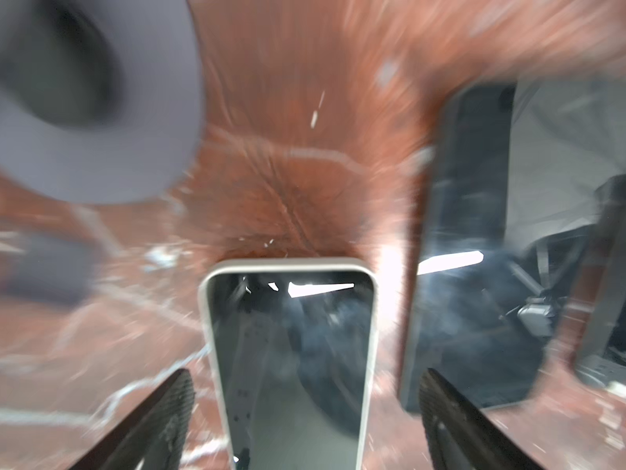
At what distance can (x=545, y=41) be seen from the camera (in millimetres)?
88

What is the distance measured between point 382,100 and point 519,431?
0.632ft

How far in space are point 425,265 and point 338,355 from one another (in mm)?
56

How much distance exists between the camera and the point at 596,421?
160 millimetres

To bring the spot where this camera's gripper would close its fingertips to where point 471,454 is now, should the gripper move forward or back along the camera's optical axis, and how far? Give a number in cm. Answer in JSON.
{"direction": "back", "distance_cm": 2.9}

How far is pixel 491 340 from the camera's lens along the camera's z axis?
4.93 inches

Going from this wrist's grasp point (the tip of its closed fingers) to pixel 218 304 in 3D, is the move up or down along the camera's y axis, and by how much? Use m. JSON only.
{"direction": "up", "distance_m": 0.023}

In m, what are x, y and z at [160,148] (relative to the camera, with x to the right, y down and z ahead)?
(-0.053, -0.028, 0.090)

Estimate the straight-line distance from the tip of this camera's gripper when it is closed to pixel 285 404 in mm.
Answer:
53

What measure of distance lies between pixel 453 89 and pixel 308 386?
0.440ft

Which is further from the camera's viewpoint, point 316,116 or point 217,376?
point 217,376

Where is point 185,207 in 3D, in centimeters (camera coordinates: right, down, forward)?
(-4.9, -1.0, 10.0)

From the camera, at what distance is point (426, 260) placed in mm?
108

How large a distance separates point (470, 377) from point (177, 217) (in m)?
0.153

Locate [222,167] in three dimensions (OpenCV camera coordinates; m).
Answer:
(-0.033, -0.023, 0.095)

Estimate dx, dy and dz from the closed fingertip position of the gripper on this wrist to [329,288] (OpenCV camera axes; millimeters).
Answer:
(10, -30, 16)

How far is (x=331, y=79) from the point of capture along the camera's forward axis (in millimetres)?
88

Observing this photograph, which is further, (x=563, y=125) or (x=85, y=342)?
(x=85, y=342)

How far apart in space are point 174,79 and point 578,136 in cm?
13.8

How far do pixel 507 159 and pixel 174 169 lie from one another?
12.0cm

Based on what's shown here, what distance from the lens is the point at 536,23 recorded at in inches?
3.39

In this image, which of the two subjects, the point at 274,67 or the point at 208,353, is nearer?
the point at 274,67

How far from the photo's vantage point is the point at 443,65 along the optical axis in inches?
3.48

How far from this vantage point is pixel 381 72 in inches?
3.46

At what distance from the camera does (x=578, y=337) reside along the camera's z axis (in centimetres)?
13.4
